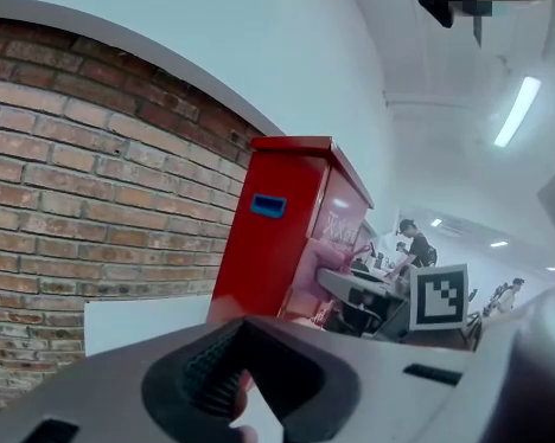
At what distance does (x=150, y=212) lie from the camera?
1.432 ft

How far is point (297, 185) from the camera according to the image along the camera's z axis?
0.302 metres

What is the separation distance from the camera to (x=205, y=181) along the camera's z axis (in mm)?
561

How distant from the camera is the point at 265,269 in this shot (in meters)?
0.313

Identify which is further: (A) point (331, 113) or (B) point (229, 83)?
(A) point (331, 113)

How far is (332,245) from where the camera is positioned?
1.239 ft

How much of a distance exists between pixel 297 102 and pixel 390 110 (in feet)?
7.576

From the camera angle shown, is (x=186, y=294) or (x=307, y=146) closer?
(x=307, y=146)

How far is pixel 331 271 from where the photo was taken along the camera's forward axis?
0.246 metres

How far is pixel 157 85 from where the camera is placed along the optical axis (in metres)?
0.357

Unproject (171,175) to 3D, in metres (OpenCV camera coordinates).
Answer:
(-0.310, -0.141, 0.465)

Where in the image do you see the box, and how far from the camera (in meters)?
(287, 219), 0.303 meters

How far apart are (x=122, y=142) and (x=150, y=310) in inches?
19.74

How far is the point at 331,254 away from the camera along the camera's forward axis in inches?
10.19

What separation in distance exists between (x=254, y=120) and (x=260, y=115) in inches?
1.87

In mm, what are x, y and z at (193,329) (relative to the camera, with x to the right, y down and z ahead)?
(-44, 60, 81)

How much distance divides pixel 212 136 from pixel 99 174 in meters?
0.364

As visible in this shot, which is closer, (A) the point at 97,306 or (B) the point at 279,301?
(B) the point at 279,301
